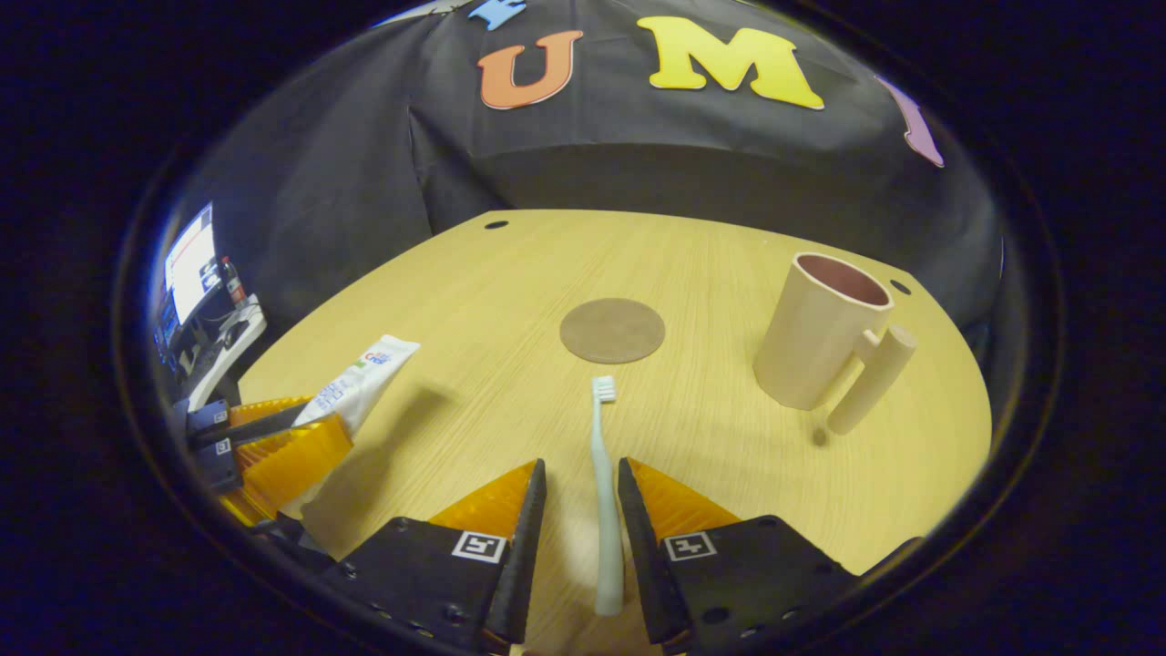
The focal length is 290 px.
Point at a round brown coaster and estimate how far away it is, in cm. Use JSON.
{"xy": [612, 331], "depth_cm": 25.6}
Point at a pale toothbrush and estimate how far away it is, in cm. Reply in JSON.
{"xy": [602, 482], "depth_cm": 14.0}
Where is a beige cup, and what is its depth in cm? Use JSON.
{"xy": [820, 332], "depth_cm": 13.1}
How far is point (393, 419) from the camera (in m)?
0.184
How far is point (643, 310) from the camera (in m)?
0.278
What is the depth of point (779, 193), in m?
0.410
